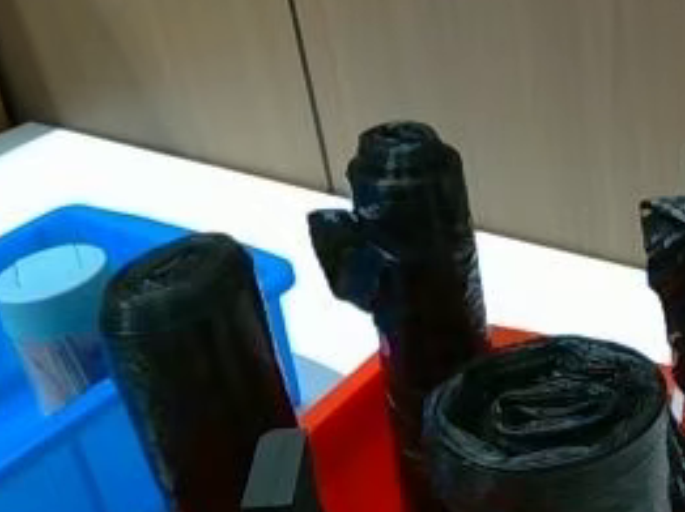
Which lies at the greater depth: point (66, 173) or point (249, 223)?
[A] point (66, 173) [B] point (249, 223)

A

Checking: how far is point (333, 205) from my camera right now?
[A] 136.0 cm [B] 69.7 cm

B

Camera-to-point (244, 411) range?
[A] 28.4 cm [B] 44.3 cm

A

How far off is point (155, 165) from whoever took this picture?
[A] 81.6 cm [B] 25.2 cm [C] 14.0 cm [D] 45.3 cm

A

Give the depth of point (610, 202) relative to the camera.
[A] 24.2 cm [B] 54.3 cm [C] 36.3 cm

B

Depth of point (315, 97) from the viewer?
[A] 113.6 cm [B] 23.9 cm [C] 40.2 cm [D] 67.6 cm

D

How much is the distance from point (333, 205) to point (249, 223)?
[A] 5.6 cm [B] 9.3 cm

A

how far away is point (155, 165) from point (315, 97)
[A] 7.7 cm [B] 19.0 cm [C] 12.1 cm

B

